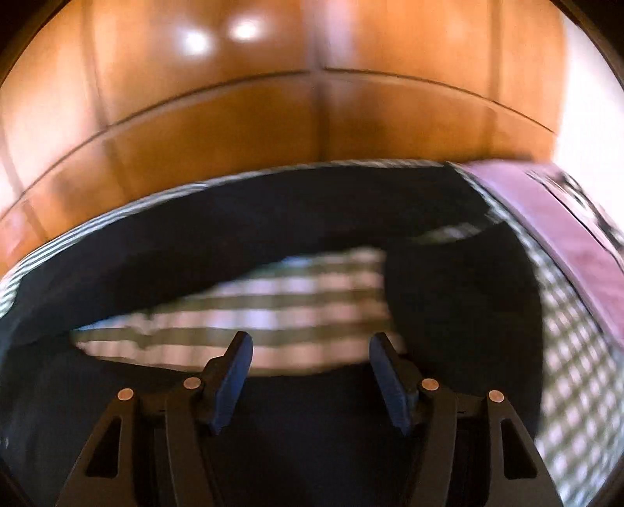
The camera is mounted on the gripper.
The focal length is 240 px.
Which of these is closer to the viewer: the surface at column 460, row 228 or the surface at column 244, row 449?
surface at column 244, row 449
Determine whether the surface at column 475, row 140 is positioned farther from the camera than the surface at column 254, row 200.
yes
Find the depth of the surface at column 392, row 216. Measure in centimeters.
21.3
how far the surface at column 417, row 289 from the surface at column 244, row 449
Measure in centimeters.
15.2
